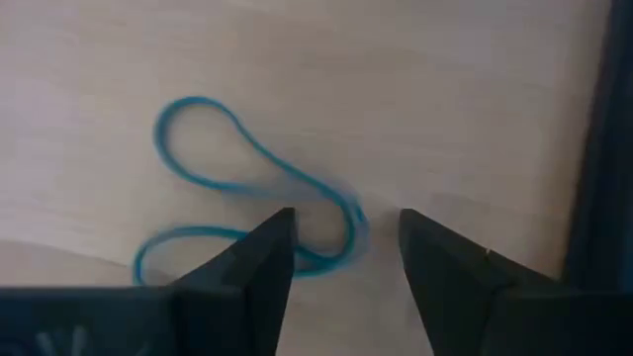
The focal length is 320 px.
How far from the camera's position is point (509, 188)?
4.50 inches

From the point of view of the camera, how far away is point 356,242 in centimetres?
11.0

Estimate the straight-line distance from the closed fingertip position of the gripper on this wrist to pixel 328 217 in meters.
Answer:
0.007

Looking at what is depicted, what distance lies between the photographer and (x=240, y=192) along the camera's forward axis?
0.11 metres

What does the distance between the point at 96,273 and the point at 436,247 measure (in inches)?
4.15

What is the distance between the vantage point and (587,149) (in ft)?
0.38

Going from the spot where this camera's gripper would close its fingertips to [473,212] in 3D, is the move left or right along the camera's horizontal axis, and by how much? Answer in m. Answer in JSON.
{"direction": "right", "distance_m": 0.045}

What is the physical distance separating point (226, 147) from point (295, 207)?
0.100 ft

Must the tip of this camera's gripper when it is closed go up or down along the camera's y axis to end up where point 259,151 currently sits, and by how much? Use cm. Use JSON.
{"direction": "up", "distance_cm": 2.7}

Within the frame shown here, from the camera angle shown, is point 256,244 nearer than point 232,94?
Yes

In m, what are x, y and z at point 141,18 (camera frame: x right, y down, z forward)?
(-0.059, -0.054, 0.109)

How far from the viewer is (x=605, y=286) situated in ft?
0.35

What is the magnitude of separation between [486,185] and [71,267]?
14.3cm

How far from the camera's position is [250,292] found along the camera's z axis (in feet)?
0.20

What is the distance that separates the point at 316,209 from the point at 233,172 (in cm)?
3.1

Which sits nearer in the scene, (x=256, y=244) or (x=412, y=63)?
(x=256, y=244)

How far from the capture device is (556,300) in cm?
4.9

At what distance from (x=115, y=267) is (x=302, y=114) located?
0.08 m

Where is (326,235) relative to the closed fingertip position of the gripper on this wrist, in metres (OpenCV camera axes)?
(-0.006, 0.002, 0.000)

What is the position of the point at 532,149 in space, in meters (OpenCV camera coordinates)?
(0.079, -0.010, 0.116)

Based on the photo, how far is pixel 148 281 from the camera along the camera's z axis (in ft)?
0.34

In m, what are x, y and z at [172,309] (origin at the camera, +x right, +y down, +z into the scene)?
(-0.015, 0.014, 0.034)

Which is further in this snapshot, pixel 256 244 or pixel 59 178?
pixel 59 178

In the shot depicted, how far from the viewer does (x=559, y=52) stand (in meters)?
0.12
